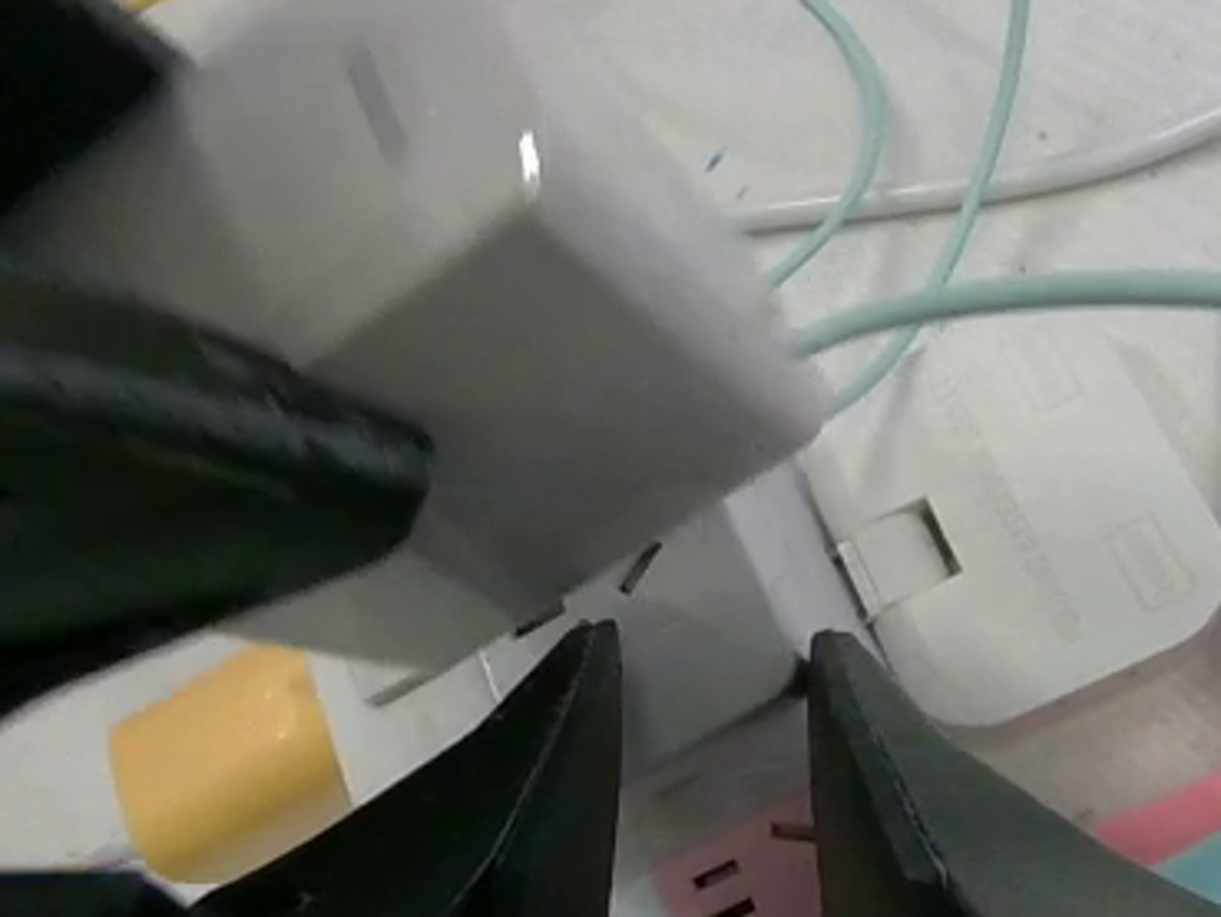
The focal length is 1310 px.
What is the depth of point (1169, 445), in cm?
22.4
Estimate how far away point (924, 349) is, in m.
0.245
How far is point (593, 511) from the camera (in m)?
0.121
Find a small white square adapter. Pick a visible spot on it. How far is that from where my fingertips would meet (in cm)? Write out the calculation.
Where the fingertips would meet: at (715, 664), depth ~ 14.9 cm
Small white square adapter: at (395, 190), depth ~ 9.0 cm
Forward = object depth - fingertip depth = 9.0 - 14.9 = -5.9 cm
Right of the fingertips ~ -2.2 cm
Down from the fingertips ~ -4.0 cm
Total distance = sqrt(forward**2 + right**2 + down**2) = sqrt((-5.9)**2 + (-2.2)**2 + (-4.0)**2) = 7.5 cm
